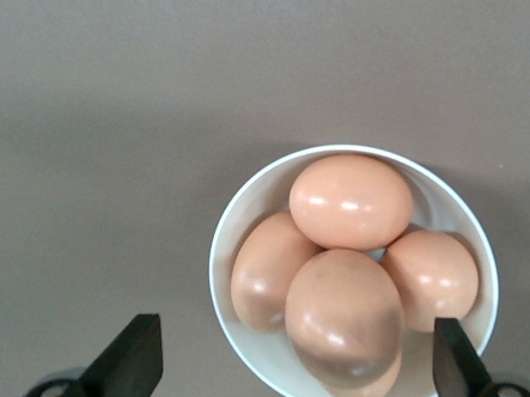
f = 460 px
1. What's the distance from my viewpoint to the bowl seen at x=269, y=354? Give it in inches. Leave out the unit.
8.3
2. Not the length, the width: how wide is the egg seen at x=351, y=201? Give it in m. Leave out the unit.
0.051
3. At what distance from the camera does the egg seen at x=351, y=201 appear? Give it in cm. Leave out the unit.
18.4
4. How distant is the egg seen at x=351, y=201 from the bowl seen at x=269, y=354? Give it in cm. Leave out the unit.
8.5
